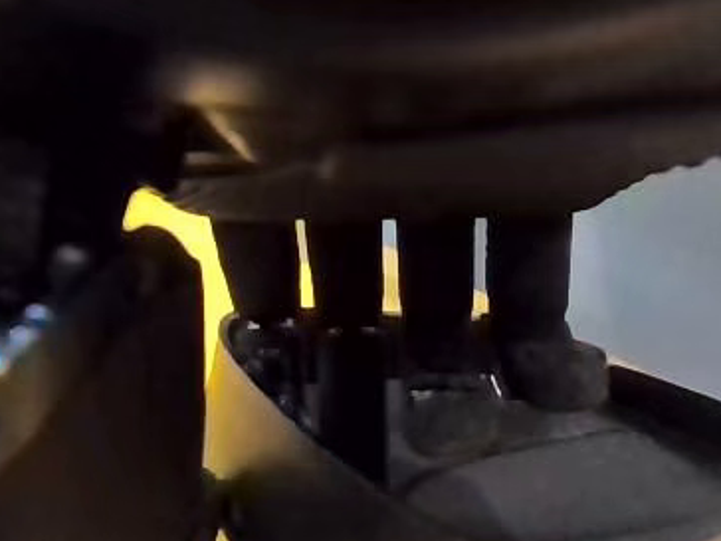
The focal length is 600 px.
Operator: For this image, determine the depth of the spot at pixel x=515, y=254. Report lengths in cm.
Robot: 11.7 cm
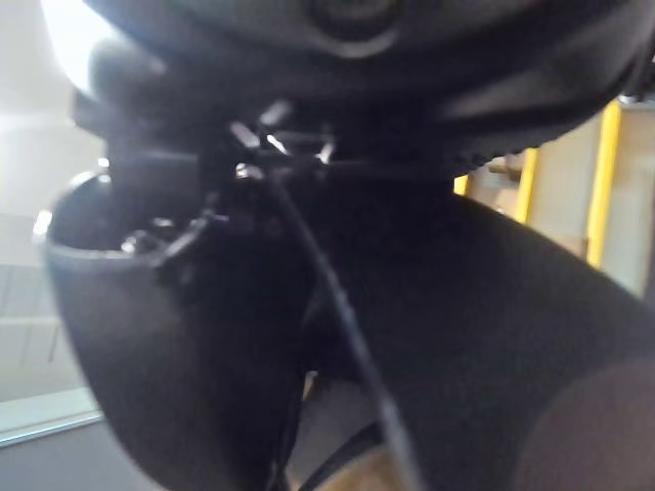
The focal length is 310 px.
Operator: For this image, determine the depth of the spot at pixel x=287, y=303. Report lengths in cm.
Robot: 6.7 cm
